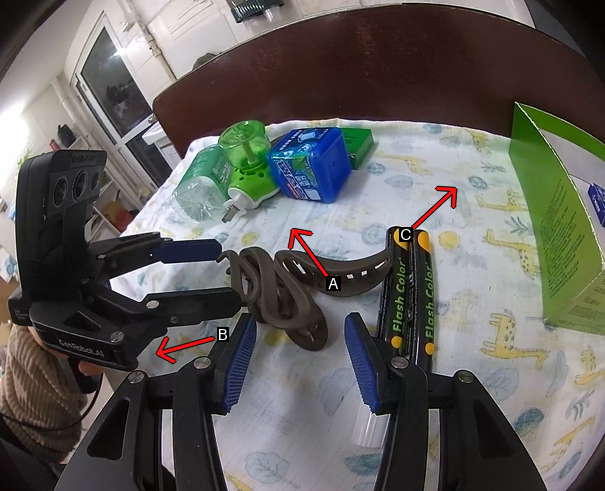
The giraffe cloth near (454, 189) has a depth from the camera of 0.167 meters.
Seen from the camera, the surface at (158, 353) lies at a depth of 0.161 meters.
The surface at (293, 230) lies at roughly 0.196 meters from the camera.
